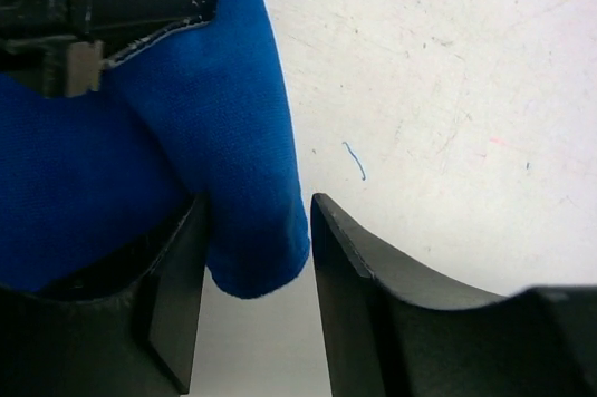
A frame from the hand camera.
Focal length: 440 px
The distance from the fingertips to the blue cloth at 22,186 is 3.4 inches.
